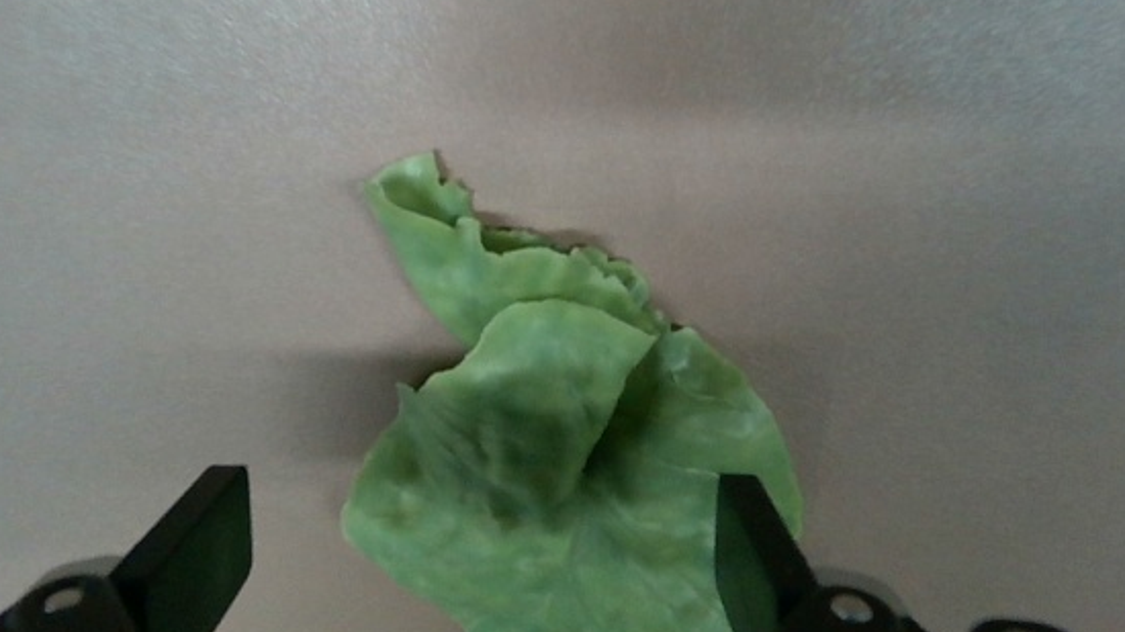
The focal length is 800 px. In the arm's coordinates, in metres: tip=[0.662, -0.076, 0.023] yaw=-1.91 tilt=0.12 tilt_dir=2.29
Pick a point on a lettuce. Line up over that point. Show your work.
Lettuce: pixel (534, 493)
Where the gripper would land: (489, 487)
Offset right in the image ≈ 0.010 m
Offset up in the image ≈ -0.001 m
Image right, in the arm's axes = (cos(yaw), sin(yaw)) = (cos(-1.91), sin(-1.91)) = (-0.333, -0.943)
Image up, in the arm's axes = (-sin(yaw), cos(yaw)) = (0.943, -0.333)
Move = offset right * image right + offset up * image up = 0.010 * (-0.333, -0.943) + (-0.001) * (0.943, -0.333) = (-0.004, -0.009) m
New position = tip + move = (0.662, -0.076) + (-0.004, -0.009) = (0.658, -0.085) m
Distance to move = sqrt((-0.004)^2 + (-0.009)^2) = 0.010 m
Lined up before moving (within 0.02 m)? 0.010 < 0.02, so yes
